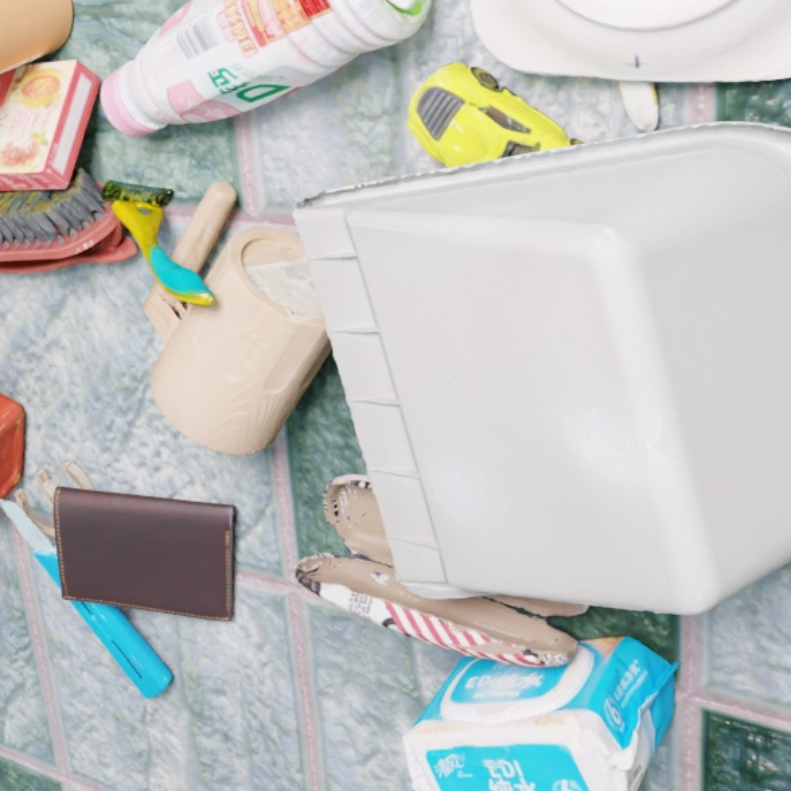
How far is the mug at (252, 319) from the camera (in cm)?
70.3
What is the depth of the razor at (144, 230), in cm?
68.7
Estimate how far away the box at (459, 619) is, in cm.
68.9
